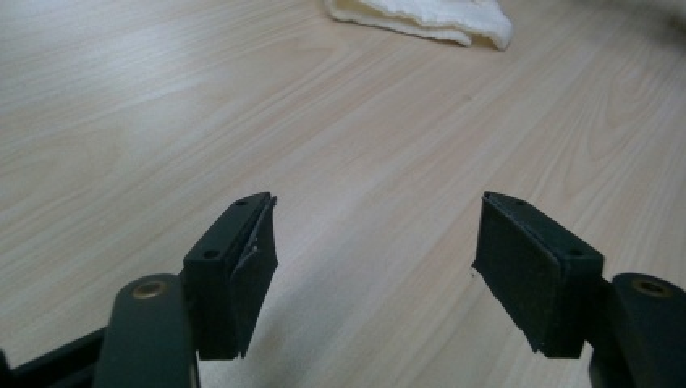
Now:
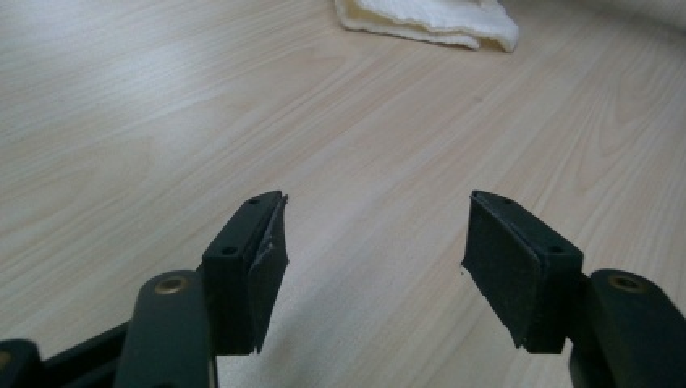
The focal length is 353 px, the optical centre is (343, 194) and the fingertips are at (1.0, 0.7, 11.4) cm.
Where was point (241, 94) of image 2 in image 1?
[219, 85]
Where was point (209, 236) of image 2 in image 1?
[180, 235]
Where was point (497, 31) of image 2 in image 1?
[490, 28]
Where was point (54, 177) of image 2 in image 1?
[10, 167]
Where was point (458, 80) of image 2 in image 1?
[448, 77]
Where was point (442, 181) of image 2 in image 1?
[427, 183]
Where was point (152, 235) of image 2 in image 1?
[116, 233]
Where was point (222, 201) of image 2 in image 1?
[193, 198]
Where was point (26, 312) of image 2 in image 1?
out of view
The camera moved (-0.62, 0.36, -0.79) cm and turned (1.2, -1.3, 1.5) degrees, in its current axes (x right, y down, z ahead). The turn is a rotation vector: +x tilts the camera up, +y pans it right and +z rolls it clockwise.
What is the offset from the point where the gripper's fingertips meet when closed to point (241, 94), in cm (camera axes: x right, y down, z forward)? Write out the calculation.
In image 1: (219, 85)
Lens distortion: small
Corrected for the turn = (219, 85) rotated by (-1.2, 1.3, -1.5) degrees = (226, 97)
Parallax in x = 226 − 241 = -15 px
Pixels from centre = 226 − 343 = -117 px
Depth = (focal length × move right − pixels from centre × move ahead) / parallax = (353 × (-0.62) − (-117) × (-0.79)) / (-15) = (-218.86 − 92.43) / (-15) = -311.29 / (-15) = 20.8 cm
Right of the camera = (x − centre x) × depth / focal length = (241 − 343) × 20.8 / 353 = -6.0 cm
Down from the camera = (y − centre y) × depth / focal length = (94 − 194) × 20.8 / 353 = -5.9 cm
Offset = (right, down, depth) − fingertips = (-6.0, -5.9, 20.8) − (1.0, 0.7, 11.4) = (-7.0, -6.6, 9.4) cm
Between the fingers? no
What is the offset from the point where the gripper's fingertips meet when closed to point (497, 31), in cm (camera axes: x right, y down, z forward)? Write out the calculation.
In image 1: (490, 28)
Lens distortion: small
Corrected for the turn = (490, 28) rotated by (-1.2, 1.3, -1.5) degrees = (494, 32)
Parallax in x = 494 − 497 = -3 px, too small to triangulate
Estimated depth ≈ 26.6 cm
Right of the camera ≈ 11.8 cm
Down from the camera ≈ -12.4 cm
Offset = (right, down, depth) − fingertips = (11.8, -12.4, 26.6) − (1.0, 0.7, 11.4) = (10.8, -13.1, 15.2) cm
Between the fingers? no
